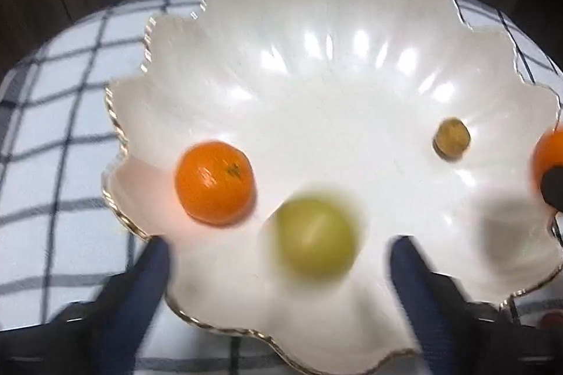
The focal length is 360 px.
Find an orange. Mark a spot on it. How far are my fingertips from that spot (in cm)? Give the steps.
Where the fingertips would meet: pixel (279, 240), depth: about 13.1 cm
Orange: pixel (214, 178), depth: about 18.5 cm
Ahead = object depth - fingertip depth = 18.5 - 13.1 = 5.4 cm
Right of the fingertips: about -3.4 cm
Down from the fingertips: about -1.9 cm
Total distance = sqrt(ahead^2 + right^2 + down^2) = sqrt(5.4^2 + (-3.4)^2 + (-1.9)^2) = 6.7 cm
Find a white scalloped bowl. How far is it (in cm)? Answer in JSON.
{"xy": [334, 80], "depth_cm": 27.8}
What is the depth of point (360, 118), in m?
0.259
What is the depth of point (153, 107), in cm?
20.9
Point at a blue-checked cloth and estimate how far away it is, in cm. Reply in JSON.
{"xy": [38, 241], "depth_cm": 19.8}
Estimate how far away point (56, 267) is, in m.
0.190
